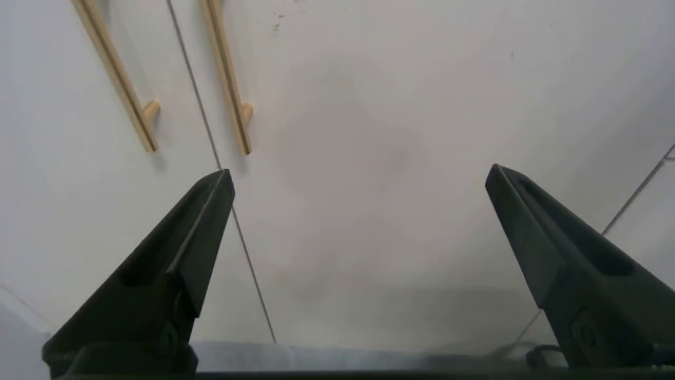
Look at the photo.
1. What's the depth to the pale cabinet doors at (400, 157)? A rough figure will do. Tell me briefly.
The camera is 26 centimetres from the pale cabinet doors at (400, 157).
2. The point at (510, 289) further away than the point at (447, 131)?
yes
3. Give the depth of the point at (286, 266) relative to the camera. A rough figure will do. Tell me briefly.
Depth: 37 centimetres.
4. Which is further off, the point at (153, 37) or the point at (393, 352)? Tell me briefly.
Probably the point at (393, 352).
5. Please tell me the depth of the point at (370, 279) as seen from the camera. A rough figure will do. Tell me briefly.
Estimated at 38 centimetres.
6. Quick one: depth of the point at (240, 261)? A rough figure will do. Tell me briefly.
Roughly 37 centimetres from the viewpoint.
